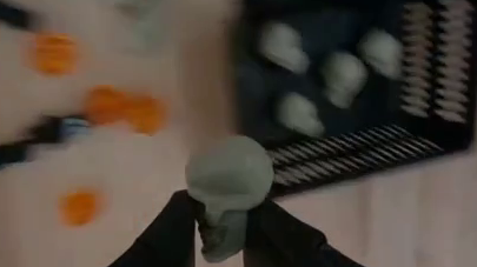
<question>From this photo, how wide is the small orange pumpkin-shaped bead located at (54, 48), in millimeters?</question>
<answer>About 24 mm.</answer>
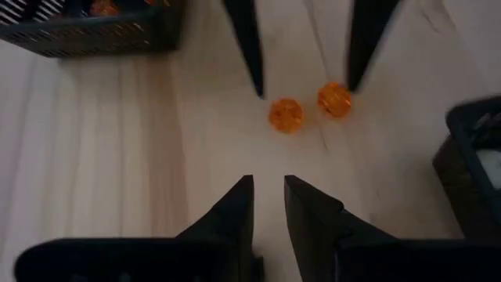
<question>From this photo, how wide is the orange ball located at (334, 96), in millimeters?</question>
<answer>About 20 mm.</answer>
